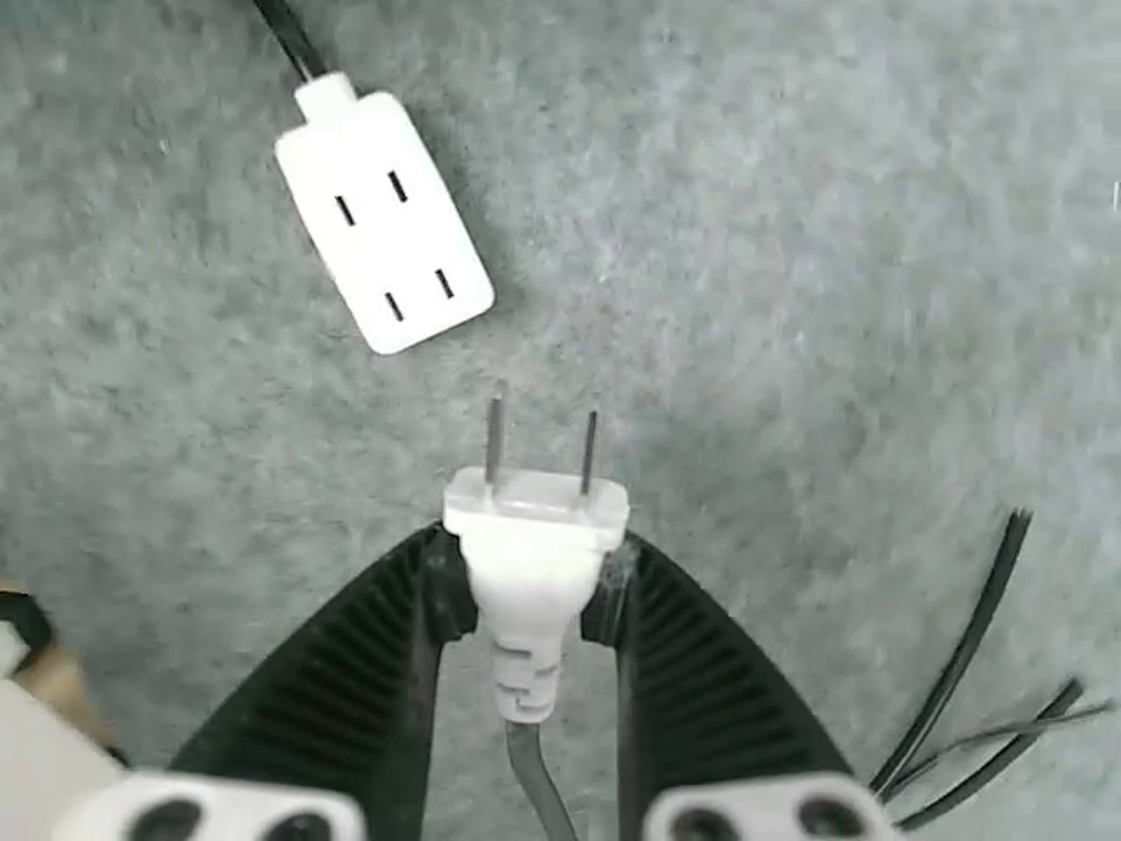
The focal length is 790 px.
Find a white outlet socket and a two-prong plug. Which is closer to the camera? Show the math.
White outlet socket: at (382, 219), depth ≈ 16.7 cm
Two-prong plug: at (535, 522), depth ≈ 10.8 cm
Comparison: 10.8 < 16.7
Answer: two-prong plug
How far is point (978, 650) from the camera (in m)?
0.263
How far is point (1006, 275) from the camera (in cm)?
21.9
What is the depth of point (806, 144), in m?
0.197
